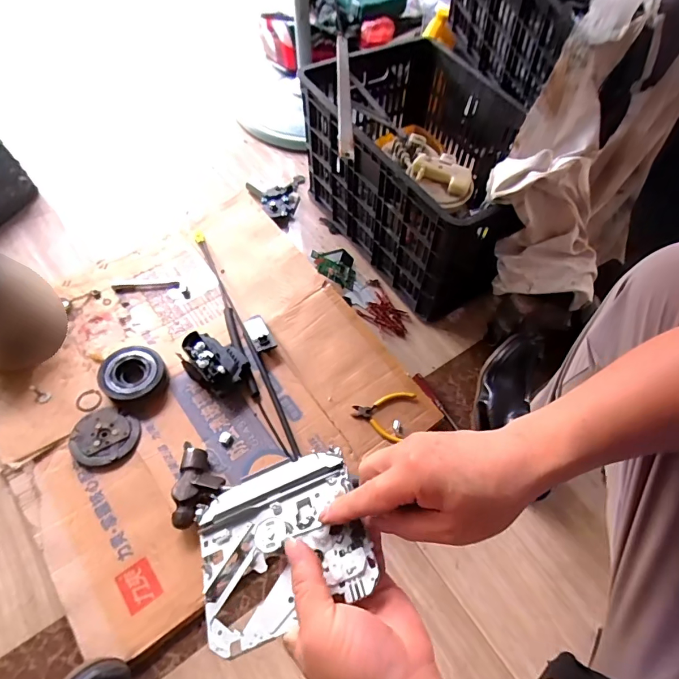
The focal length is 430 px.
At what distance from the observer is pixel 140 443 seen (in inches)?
29.59

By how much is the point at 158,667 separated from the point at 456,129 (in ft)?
4.054

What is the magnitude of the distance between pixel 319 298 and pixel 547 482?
0.671 metres

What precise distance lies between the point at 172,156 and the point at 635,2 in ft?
3.462

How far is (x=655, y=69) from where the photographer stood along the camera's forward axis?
0.772 metres

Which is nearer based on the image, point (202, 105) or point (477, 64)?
point (477, 64)

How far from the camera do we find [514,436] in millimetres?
276

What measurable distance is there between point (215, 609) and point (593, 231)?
106.9cm

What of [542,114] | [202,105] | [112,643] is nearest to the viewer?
[112,643]

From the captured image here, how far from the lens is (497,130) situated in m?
1.020

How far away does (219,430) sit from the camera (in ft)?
2.524

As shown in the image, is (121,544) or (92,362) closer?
(121,544)

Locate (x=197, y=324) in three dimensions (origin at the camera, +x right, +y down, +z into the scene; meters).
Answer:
(-0.272, -0.025, 0.878)

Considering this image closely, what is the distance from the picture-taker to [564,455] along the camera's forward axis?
0.824 ft

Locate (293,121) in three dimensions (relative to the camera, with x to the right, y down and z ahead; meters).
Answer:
(-0.110, -0.560, 1.168)

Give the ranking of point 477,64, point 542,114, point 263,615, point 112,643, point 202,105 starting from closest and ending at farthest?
1. point 263,615
2. point 112,643
3. point 542,114
4. point 477,64
5. point 202,105

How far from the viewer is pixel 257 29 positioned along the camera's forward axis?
4.339ft

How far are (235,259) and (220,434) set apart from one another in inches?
15.38

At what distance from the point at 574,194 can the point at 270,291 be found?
599 millimetres

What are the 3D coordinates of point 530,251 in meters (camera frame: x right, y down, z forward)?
(0.332, -0.150, 0.712)

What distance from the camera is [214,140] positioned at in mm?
1185

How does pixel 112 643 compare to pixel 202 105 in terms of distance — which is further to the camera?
pixel 202 105

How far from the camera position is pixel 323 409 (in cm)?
78.2
